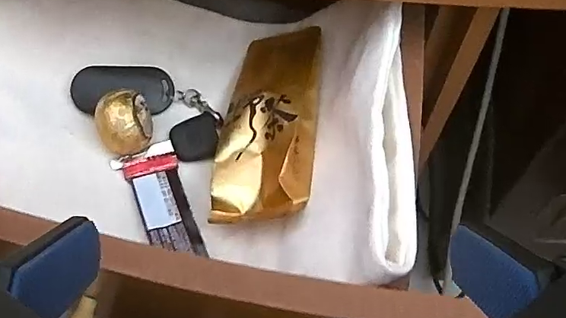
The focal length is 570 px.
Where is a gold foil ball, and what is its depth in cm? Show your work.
Location: (124, 121)
Edges: (116, 92), (132, 156)
Size in pixels = √((132 − 116)² + (156 − 92)²) = 66 px
Physical size ≈ 4.0 cm
Depth = focal length × physical size ÷ size in pixels = 570 × 4.0 ÷ 66 = 34.5 cm
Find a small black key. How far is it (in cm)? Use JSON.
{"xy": [194, 139], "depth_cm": 35.7}
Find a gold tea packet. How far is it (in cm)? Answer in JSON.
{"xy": [270, 127], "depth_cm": 33.7}
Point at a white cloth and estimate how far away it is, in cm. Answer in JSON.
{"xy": [31, 86], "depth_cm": 35.7}
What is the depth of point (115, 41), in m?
0.385
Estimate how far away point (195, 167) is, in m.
0.352
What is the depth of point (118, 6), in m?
0.391
